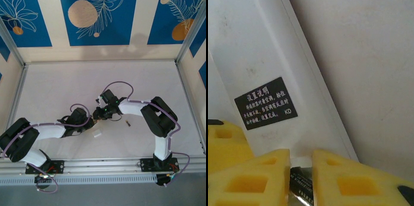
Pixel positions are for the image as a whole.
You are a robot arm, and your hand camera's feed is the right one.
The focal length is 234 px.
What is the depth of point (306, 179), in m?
0.10
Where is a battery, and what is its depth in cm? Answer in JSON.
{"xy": [300, 186], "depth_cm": 9.8}
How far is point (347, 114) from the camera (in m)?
0.10
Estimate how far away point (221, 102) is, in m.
0.16
